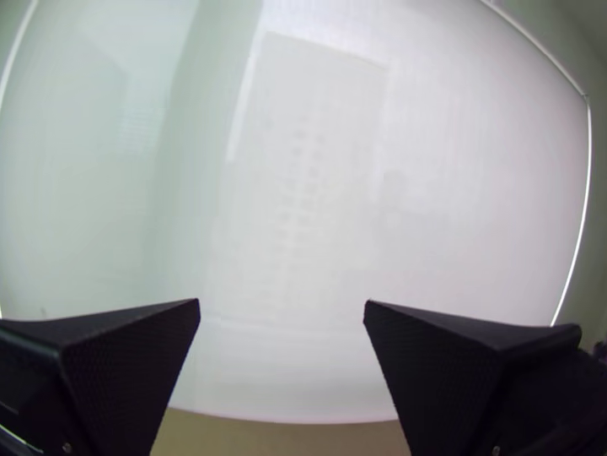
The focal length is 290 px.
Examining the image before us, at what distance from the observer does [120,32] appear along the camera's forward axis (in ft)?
1.242

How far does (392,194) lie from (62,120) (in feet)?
2.233

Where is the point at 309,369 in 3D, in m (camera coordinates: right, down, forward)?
(0.018, 0.316, 0.599)

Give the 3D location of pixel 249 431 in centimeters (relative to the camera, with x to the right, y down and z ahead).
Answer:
(-11.1, 45.2, 52.6)

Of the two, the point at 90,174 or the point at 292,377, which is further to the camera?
the point at 292,377

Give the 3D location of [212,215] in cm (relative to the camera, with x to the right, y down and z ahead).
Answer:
(-16.0, -2.2, 50.0)

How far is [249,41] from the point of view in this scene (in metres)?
0.442

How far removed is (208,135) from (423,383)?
0.491 meters

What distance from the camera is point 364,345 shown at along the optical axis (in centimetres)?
61.5

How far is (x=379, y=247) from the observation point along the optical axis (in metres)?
0.574

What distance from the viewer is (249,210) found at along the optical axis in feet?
1.678

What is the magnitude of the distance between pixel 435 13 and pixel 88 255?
3.022ft

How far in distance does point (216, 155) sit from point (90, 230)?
0.961ft

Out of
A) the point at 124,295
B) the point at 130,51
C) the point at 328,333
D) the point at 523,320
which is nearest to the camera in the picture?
the point at 130,51

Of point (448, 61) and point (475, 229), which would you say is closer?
point (448, 61)

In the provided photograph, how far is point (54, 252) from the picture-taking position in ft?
1.463

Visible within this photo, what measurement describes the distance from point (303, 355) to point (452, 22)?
2.780 feet

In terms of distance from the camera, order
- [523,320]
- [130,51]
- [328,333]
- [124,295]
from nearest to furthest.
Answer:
[130,51] < [124,295] < [328,333] < [523,320]

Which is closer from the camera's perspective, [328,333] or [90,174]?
[90,174]

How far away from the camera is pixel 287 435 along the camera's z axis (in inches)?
21.23

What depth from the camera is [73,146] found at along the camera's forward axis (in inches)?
16.32

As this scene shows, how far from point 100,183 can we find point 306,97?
413mm

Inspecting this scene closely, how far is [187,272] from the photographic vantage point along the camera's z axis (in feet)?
1.674
